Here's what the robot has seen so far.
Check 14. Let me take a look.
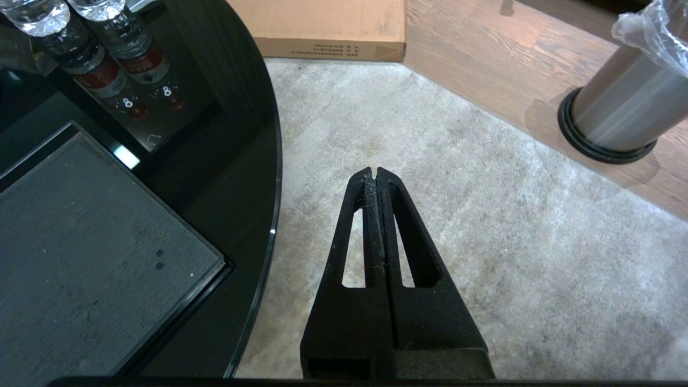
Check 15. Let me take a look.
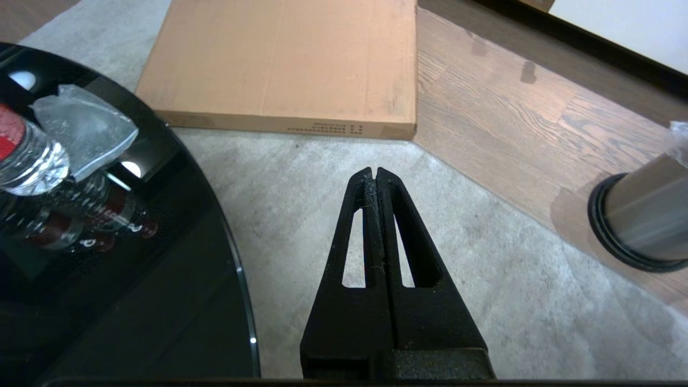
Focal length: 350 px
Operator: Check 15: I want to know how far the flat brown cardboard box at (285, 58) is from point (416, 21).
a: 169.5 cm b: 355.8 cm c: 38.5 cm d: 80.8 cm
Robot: c
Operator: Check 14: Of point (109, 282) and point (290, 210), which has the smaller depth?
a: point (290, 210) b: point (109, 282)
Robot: b
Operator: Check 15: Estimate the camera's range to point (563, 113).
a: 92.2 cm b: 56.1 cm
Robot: a
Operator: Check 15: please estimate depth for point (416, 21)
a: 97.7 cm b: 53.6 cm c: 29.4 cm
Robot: a
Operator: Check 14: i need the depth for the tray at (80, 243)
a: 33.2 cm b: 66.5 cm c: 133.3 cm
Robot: a
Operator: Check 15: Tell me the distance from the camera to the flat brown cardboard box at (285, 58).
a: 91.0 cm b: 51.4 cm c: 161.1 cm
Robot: a
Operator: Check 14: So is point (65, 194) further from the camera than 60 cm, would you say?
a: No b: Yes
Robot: a
